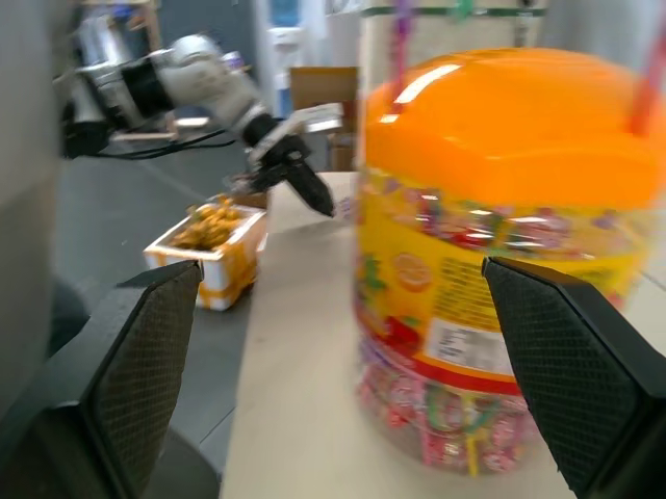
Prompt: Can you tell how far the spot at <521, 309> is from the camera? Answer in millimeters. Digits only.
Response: 85

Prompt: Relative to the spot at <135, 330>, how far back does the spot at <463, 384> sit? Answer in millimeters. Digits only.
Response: 117

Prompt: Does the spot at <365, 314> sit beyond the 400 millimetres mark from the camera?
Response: no

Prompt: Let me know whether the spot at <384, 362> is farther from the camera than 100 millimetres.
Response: yes

